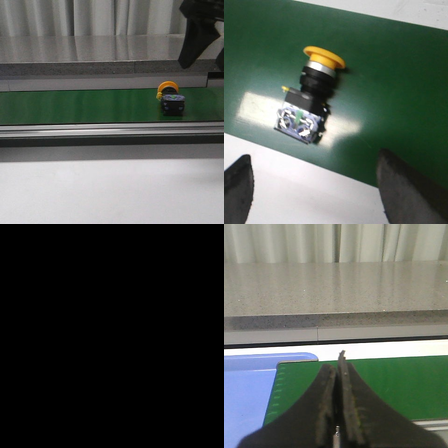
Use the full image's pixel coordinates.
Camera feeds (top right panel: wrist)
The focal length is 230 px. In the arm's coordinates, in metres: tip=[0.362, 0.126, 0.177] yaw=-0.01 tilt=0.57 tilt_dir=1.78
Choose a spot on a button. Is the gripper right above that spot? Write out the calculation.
Button: pixel (307, 105)
Going straight down, the gripper lands at: (333, 161)
Offset right in the picture ≈ -0.017 m
Offset up in the picture ≈ 0.049 m
Picture right, in the arm's axes = (cos(yaw), sin(yaw)) = (cos(-0.01), sin(-0.01)) = (1.000, -0.010)
Picture up, in the arm's axes = (-sin(yaw), cos(yaw)) = (0.010, 1.000)
Move = offset right × picture right + offset up × picture up = -0.017 × (1.000, -0.010) + 0.049 × (0.010, 1.000) = (-0.017, 0.049) m
Goal = tip + move = (0.362, 0.126) + (-0.017, 0.049) = (0.345, 0.175) m
Distance to move = √((-0.017)² + 0.049²) = 0.052 m
Lined up (within 0.02 m)? 0.052 ≥ 0.02, so no
